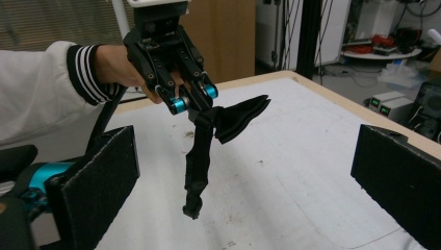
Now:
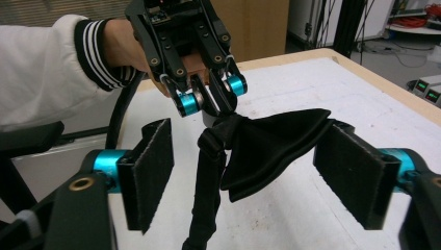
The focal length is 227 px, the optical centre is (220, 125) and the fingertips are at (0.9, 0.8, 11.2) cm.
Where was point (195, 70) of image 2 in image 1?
[179, 82]
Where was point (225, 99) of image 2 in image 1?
[204, 100]
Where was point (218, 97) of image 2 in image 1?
[199, 99]
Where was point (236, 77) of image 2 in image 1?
[210, 86]
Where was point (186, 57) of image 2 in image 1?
[171, 74]
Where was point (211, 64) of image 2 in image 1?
[191, 77]
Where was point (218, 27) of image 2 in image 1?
[195, 52]
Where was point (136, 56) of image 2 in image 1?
[126, 74]
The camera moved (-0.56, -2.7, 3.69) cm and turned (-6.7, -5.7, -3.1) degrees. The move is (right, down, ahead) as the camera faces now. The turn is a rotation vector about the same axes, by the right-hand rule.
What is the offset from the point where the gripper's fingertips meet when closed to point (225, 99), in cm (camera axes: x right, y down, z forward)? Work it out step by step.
Same point in image 1: (204, 100)
Lens distortion: small
Without the rotation = (204, 100) rotated by (6.7, 5.7, 3.1) degrees = (229, 72)
Disparity in y = 72 − 99 = -27 px
Pixels from centre = 72 − 125 = -53 px
Depth = (focal length × move down − pixels from centre × move ahead) ÷ disparity = (227 × (-2.7) − (-53) × 3.69) ÷ (-27) = (-612.9 − (-195.57)) ÷ (-27) = -417.33 ÷ (-27) = 15.5 cm
Right of the camera = (x − centre x) × depth ÷ focal length = (225 − 220) × 15.5 ÷ 227 = 0.3 cm
Down from the camera = (y − centre y) × depth ÷ focal length = (99 − 125) × 15.5 ÷ 227 = -1.8 cm
Offset = (right, down, depth) − fingertips = (0.3, -1.8, 15.5) − (0.9, 0.8, 11.2) = (-0.6, -2.6, 4.3) cm
Between the fingers? no
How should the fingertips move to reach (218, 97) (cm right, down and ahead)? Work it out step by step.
Same point in image 1: (199, 99)
Lens distortion: small
Without the rotation = (199, 99) rotated by (6.7, 5.7, 3.1) degrees = (224, 71)
Disparity in y = 71 − 97 = -26 px
Pixels from centre = 71 − 125 = -54 px
Depth = (focal length × move down − pixels from centre × move ahead) ÷ disparity = (227 × (-2.7) − (-54) × 3.69) ÷ (-26) = (-612.9 − (-199.26)) ÷ (-26) = -413.64 ÷ (-26) = 15.9 cm
Right of the camera = (x − centre x) × depth ÷ focal length = (218 − 220) × 15.9 ÷ 227 = -0.1 cm
Down from the camera = (y − centre y) × depth ÷ focal length = (97 − 125) × 15.9 ÷ 227 = -2.0 cm
Offset = (right, down, depth) − fingertips = (-0.1, -2.0, 15.9) − (0.9, 0.8, 11.2) = (-1.0, -2.8, 4.7) cm
Between the fingers? no
